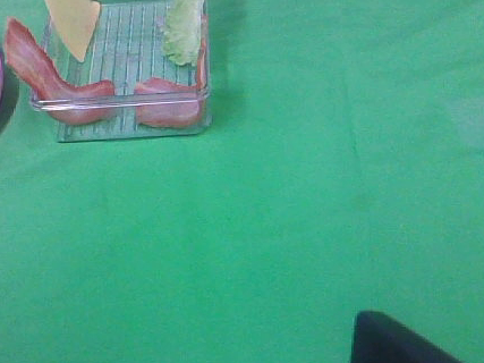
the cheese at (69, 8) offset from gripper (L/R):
2.7 in left.
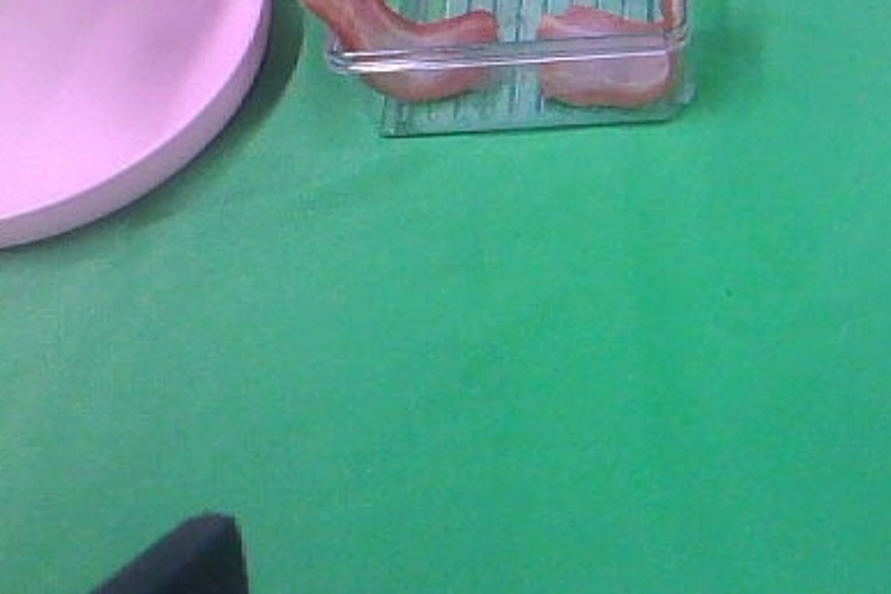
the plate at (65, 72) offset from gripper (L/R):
8.2 in left.
